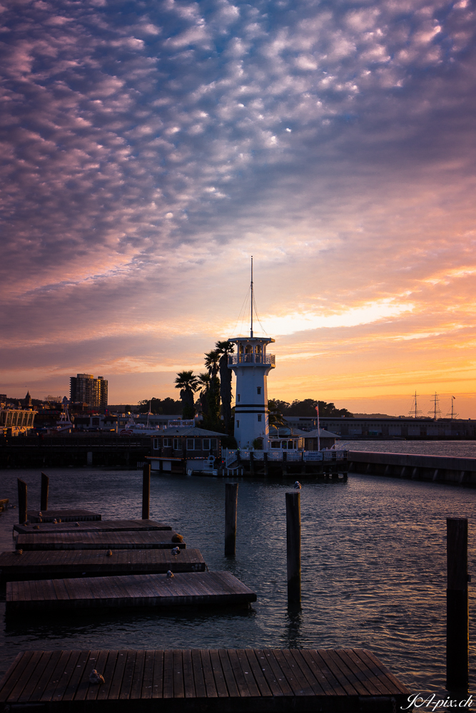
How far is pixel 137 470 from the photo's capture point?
75.1 meters

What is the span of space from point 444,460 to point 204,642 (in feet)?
152

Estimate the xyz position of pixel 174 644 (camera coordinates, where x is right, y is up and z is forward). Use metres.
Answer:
(-1.49, -6.77, 14.32)

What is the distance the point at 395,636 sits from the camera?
50.6 feet

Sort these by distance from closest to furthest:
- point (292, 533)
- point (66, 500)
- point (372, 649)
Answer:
1. point (372, 649)
2. point (292, 533)
3. point (66, 500)

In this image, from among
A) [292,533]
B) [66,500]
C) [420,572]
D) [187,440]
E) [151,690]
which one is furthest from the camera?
[187,440]

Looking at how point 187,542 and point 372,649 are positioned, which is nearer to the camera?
point 372,649

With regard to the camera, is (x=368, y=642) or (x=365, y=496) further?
(x=365, y=496)

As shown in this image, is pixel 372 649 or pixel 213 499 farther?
pixel 213 499

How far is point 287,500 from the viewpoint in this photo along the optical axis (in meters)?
17.5

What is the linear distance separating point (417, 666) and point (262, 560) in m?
10.5

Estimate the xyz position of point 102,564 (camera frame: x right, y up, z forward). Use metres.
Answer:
(-4.36, -6.70, 19.64)

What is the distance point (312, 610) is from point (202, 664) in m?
7.12

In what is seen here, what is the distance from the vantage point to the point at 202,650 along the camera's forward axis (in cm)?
1155

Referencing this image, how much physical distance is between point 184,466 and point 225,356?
18.6 m

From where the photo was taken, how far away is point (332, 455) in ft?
194

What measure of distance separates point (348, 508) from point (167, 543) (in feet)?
62.7

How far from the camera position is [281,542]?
27.3 m

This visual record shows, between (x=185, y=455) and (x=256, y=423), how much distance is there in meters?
8.27

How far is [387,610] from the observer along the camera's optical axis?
57.3 feet

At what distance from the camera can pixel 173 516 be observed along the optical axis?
114 feet

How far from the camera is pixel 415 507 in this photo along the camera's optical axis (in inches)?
1585

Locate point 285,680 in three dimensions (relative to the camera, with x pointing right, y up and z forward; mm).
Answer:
(801, -5514, 10375)
